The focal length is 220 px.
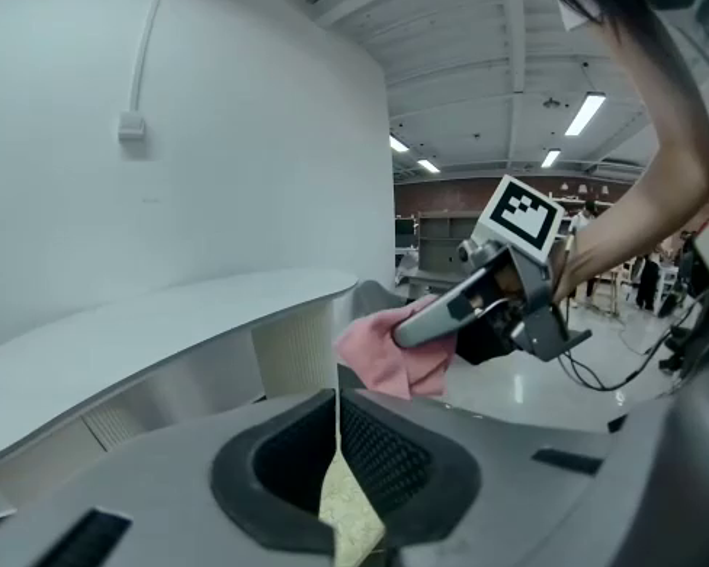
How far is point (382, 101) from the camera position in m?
1.696

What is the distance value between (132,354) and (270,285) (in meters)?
0.434

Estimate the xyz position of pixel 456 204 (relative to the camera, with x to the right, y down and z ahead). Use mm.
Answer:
(2523, -1913, 4961)

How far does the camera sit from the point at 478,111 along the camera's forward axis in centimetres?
243.5

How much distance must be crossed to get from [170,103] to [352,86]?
134.6 centimetres

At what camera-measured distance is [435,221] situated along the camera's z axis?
213.6cm

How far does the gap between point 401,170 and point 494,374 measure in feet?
15.535

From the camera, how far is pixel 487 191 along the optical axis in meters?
4.614

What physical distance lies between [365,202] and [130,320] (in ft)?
5.176

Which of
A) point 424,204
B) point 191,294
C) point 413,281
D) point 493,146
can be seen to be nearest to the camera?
point 191,294

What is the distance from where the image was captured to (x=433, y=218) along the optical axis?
213.8 centimetres

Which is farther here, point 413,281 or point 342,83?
point 413,281

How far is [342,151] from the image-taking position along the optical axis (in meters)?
1.324

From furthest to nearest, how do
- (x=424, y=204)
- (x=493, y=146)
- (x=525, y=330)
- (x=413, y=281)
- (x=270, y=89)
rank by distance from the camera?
(x=424, y=204), (x=493, y=146), (x=413, y=281), (x=270, y=89), (x=525, y=330)

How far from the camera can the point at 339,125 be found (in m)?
1.264

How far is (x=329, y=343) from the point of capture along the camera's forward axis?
0.695 metres

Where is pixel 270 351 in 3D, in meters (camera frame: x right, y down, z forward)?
(-0.247, 0.204, 0.607)

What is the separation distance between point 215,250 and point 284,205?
0.419 meters

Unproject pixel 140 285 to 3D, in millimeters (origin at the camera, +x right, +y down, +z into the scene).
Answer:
(-740, 11, 554)

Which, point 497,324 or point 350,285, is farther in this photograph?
point 350,285

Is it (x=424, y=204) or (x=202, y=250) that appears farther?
(x=424, y=204)

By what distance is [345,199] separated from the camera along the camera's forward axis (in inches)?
55.76

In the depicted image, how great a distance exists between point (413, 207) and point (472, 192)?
1503mm
